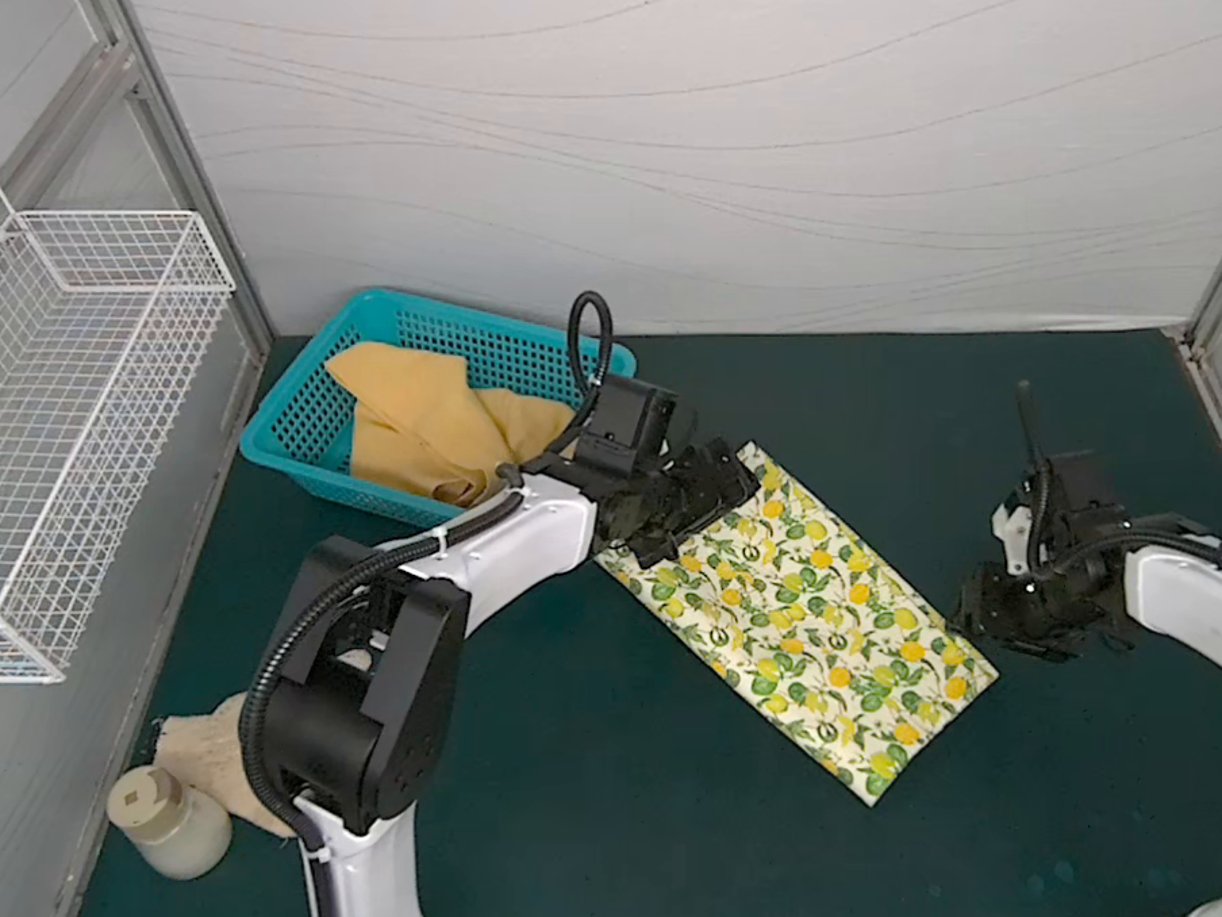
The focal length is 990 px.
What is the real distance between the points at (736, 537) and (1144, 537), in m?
0.45
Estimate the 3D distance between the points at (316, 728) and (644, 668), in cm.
53.4
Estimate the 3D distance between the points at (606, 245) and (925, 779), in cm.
67.7
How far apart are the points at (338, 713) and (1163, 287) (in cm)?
110.4
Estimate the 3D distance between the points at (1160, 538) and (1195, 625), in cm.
6.3
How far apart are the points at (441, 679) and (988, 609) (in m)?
0.51
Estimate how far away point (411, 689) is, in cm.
50.4
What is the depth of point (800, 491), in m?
1.08
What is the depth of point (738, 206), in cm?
112.8
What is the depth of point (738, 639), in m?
0.94
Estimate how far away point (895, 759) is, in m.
0.88
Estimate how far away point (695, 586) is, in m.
0.98
